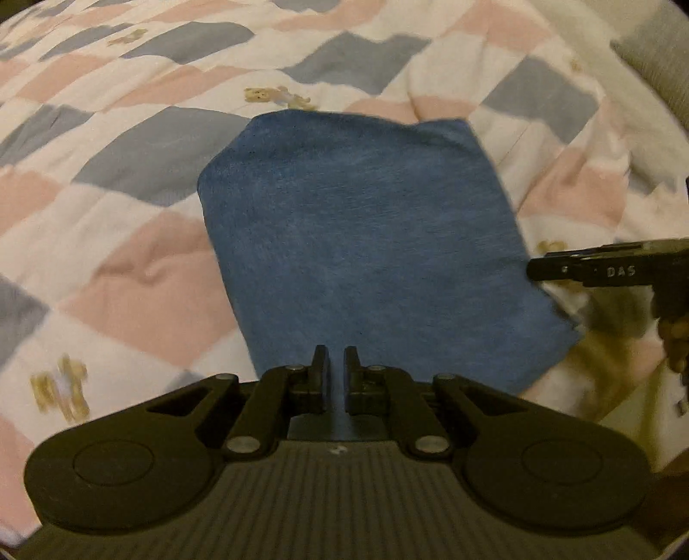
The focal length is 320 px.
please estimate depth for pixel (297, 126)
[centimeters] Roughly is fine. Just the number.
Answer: 23
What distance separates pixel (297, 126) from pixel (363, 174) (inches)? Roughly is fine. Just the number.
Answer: 3
